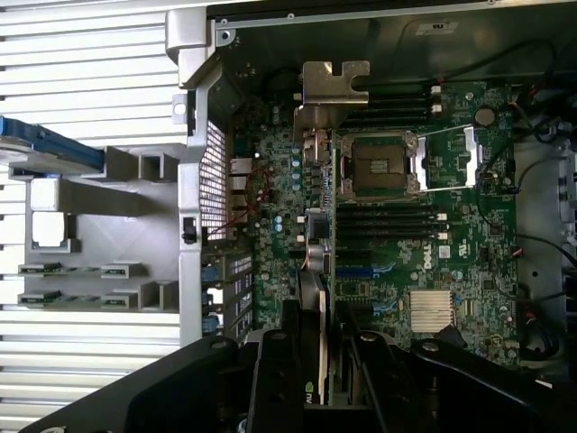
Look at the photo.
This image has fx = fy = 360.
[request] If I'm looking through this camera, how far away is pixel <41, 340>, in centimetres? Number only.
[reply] 46.0
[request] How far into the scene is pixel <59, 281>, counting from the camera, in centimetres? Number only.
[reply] 45.0
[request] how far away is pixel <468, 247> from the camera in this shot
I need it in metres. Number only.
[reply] 0.376
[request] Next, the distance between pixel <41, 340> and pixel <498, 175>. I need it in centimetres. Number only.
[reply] 59.0
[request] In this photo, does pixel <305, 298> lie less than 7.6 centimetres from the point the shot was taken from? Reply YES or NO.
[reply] NO.
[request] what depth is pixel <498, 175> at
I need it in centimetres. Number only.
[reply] 37.2
